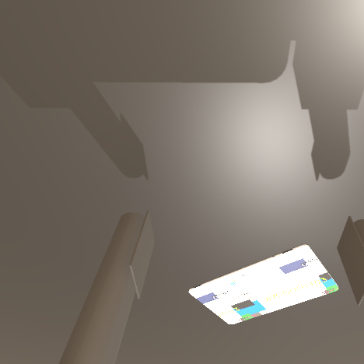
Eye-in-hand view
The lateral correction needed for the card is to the right.
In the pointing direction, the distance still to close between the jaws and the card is 27 millimetres.
